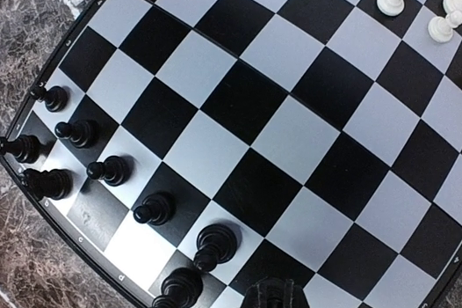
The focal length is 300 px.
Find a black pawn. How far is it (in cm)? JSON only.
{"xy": [114, 171], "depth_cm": 13.3}
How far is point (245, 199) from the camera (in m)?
0.14
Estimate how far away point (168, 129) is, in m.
0.14
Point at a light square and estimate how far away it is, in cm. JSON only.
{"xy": [198, 65], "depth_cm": 14.7}
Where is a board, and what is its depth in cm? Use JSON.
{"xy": [301, 118], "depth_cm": 14.5}
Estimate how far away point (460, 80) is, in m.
0.15
